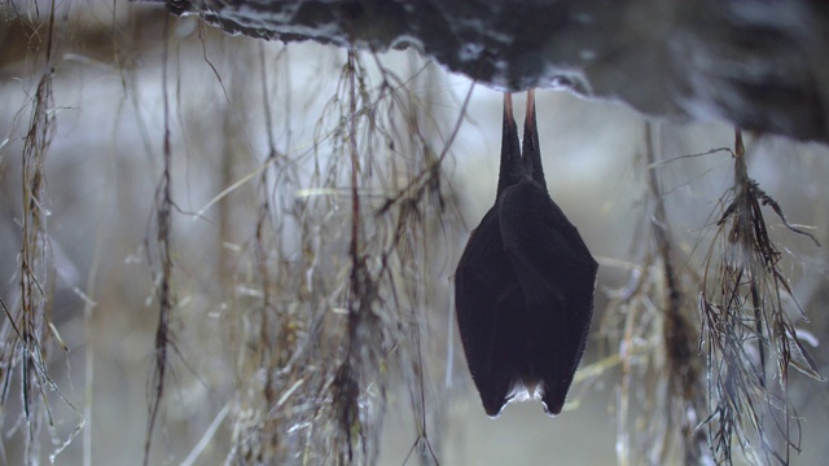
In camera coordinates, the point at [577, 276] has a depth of twenty-eight centimetres.
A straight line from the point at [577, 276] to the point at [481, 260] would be two centimetres long.
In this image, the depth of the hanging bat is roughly twenty-seven centimetres.
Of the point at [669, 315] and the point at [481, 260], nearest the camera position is the point at [481, 260].
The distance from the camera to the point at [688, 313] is thirty-four centimetres.
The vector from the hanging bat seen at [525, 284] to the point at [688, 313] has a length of eight centimetres.
